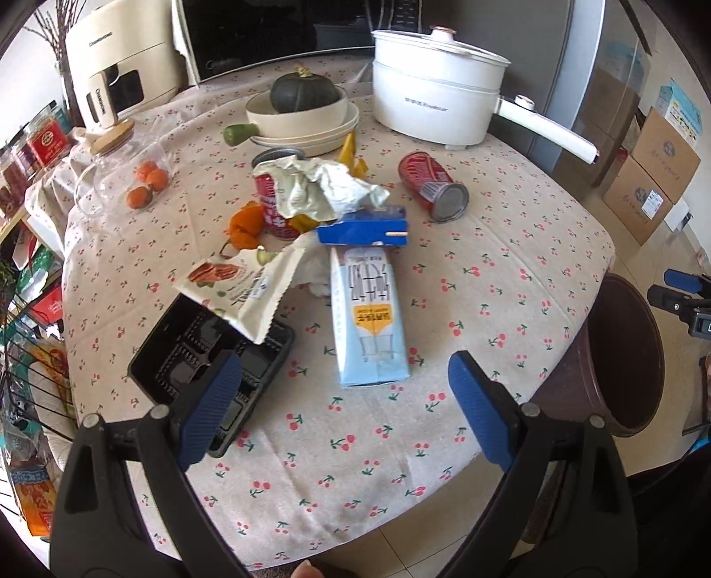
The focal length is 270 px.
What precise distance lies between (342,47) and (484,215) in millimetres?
410

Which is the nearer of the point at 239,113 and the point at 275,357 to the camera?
the point at 275,357

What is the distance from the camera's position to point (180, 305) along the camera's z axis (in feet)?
0.681

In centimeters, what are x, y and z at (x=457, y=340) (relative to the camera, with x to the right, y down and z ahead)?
(9.6, 5.1, 21.2)

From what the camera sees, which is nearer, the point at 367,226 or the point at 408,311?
the point at 367,226

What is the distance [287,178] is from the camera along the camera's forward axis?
19.9cm

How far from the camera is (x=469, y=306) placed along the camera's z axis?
0.227 metres

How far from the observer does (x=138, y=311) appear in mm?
235

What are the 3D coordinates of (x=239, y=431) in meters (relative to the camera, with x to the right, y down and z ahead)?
(-0.082, 0.119, 0.180)

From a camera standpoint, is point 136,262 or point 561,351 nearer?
point 561,351

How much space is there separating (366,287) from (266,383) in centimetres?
10.6

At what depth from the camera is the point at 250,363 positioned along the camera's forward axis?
198mm

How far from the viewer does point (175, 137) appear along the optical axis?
0.376m

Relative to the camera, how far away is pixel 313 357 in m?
0.216

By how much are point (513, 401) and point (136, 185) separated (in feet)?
1.777

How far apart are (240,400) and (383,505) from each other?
141 mm

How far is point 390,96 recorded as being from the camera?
1.152 feet

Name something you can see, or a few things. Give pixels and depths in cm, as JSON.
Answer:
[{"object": "cherry-print cloth tabletop", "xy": [489, 285], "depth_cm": 23.9}]
